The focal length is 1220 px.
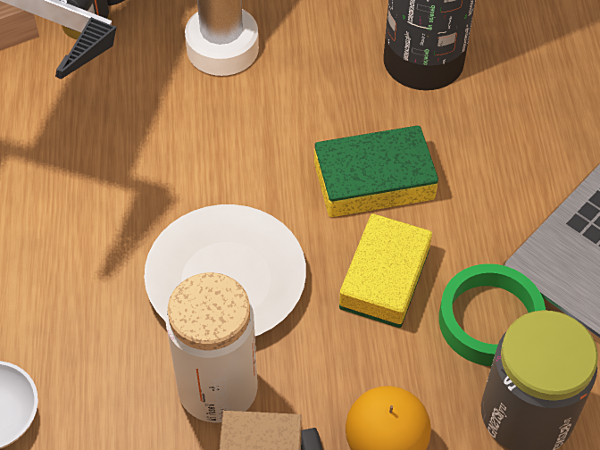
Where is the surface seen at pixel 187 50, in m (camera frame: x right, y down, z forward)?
(-0.120, -0.187, 1.302)

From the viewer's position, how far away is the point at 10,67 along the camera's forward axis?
1309 mm

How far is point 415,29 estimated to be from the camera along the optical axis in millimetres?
1222

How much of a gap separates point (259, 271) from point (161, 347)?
0.120 metres

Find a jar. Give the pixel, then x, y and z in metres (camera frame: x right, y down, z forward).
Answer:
(212, 345), at (-0.069, 0.096, 0.961)

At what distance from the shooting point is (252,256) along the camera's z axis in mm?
1171

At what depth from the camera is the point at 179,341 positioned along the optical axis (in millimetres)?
974

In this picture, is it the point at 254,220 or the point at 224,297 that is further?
the point at 254,220

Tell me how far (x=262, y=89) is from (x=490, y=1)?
0.938ft

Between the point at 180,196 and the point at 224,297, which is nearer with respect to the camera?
the point at 224,297

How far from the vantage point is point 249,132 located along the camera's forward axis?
126.1cm

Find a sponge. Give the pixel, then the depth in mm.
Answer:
(385, 270), 1130 mm

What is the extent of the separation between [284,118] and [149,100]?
145 millimetres

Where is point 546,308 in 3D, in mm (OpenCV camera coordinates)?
(233, 79, 1145)

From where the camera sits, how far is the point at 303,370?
1.107 m

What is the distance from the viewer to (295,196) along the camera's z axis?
3.989ft

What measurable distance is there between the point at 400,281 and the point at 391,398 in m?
0.140

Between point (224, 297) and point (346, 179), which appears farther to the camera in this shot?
point (346, 179)

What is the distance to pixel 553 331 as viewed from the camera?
3.261 feet
